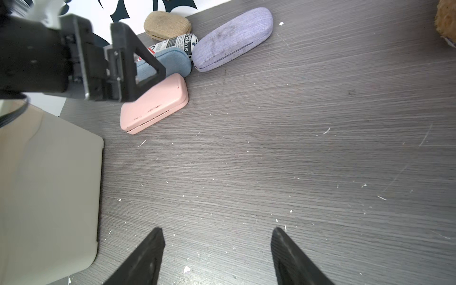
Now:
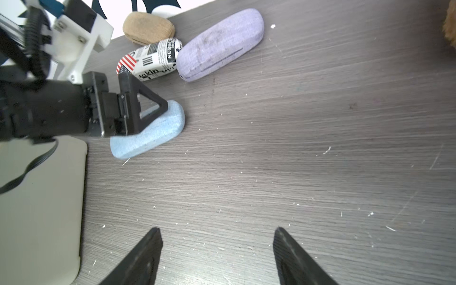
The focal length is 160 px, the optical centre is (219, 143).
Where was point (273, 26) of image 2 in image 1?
[281, 23]
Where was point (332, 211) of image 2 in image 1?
[329, 184]
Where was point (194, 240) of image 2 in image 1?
[202, 210]
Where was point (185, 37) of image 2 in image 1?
[201, 33]
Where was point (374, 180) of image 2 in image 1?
[368, 156]
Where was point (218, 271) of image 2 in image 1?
[223, 237]
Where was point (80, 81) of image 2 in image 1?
moved
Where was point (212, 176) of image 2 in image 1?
[221, 155]
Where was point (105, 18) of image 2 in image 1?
[127, 17]
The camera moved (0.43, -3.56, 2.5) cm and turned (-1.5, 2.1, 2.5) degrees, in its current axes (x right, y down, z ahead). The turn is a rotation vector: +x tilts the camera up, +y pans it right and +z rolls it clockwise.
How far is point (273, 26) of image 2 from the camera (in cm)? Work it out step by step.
In image 1: (281, 23)
Lens distortion: small, but non-square pixels can throw off triangulation
Depth ≈ 27.3 cm
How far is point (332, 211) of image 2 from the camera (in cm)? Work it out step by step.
In image 1: (329, 184)
Lens distortion: small
Corrected for the turn = (329, 184) rotated by (1.5, -2.1, -2.5) degrees = (321, 174)
Parallax in y = 174 - 211 = -37 px
Pixels from centre = 174 - 143 = 31 px
Depth = (focal length · move down - pixels from centre · move ahead) / parallax = (160 · (-3.56) - 31 · 2.5) / (-37) = (-569.6 - 77.5) / (-37) = -647.1 / (-37) = 17.5 cm
